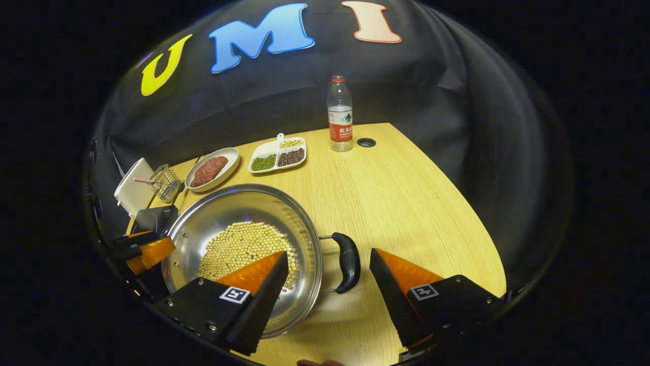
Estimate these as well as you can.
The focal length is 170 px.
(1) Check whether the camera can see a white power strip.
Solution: No
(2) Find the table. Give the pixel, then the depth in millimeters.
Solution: 406,203, 272 mm
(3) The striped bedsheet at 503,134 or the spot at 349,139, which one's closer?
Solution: Not in the image
